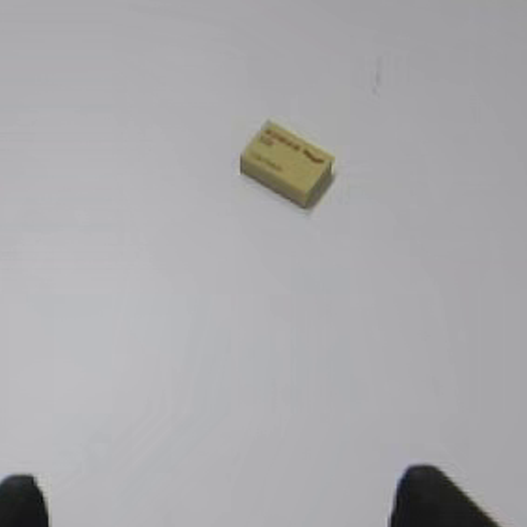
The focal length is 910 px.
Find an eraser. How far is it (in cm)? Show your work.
Position in the image: (282, 161)
Endpoints: (250, 143), (324, 185)
Apparent size = sqrt((324 - 250)^2 + (185 - 143)^2) = 85 px
Physical size: about 3.4 cm
Depth = focal length * physical size / apparent size = 910 * 3.4 / 85 = 36.4 cm
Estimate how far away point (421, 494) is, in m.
0.11
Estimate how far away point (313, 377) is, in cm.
33.8
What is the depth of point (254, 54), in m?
0.39
